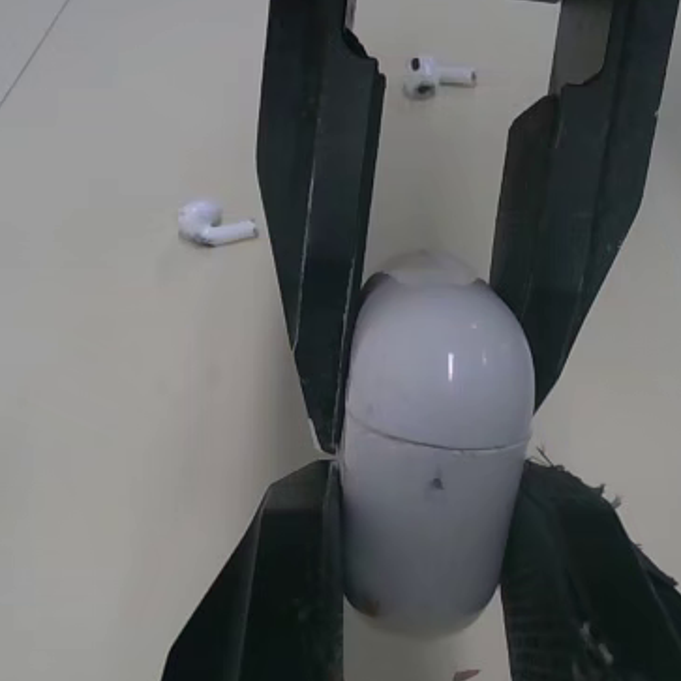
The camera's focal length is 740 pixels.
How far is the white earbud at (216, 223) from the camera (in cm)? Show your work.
Actual span ≈ 2.8 cm
Endpoints: (179, 223), (254, 223)
Span in pixels = 254 - 179 = 75 px
Depth = focal length * actual span / span in pixels = 740 * 2.8 / 75 = 27.6 cm
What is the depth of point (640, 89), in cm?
9.2
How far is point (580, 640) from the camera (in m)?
0.06
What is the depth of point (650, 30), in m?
0.09
